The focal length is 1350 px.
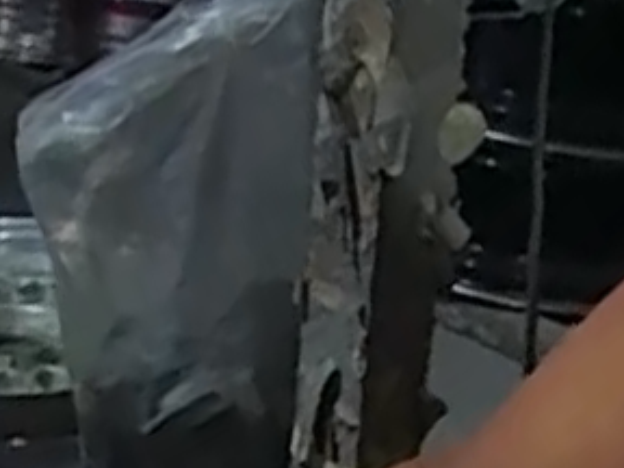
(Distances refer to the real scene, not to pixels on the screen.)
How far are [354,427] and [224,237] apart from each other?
12.3 cm

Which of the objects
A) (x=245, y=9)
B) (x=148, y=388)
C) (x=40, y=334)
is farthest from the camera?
(x=40, y=334)

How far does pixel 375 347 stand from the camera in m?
0.69

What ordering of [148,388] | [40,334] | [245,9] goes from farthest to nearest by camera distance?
1. [40,334]
2. [148,388]
3. [245,9]

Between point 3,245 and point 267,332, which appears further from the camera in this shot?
point 3,245

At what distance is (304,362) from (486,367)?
3.172 feet

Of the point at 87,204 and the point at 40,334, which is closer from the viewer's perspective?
the point at 87,204

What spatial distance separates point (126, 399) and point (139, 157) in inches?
5.23

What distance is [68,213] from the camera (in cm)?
71.7

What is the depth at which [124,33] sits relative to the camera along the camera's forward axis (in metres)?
2.27

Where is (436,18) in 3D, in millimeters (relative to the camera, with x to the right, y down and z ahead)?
(59, -103, 646)

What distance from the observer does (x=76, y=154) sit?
0.69 m

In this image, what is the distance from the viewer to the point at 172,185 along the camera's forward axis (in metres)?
0.70

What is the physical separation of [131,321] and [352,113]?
177 mm

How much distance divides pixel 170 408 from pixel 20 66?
189.8 cm

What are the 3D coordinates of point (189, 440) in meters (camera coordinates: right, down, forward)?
(-0.067, 0.113, 0.737)

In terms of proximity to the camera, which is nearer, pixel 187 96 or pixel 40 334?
pixel 187 96

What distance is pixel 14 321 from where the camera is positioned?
4.351 feet

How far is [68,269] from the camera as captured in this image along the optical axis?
726 mm

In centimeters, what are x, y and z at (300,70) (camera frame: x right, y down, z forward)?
(-0.6, -8.4, 69.1)

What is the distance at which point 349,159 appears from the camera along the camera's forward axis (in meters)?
0.66

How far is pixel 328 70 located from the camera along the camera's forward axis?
658mm

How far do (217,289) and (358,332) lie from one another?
0.09 meters
